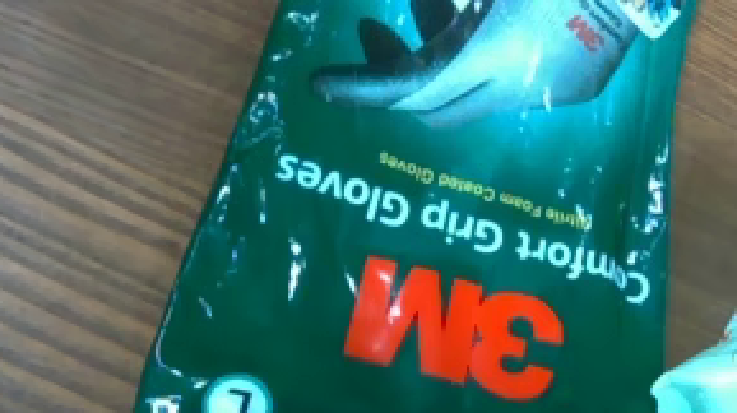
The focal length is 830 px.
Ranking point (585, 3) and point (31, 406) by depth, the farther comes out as point (585, 3).
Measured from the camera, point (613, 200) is 0.245 meters away.
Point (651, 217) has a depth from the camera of 0.246 meters.
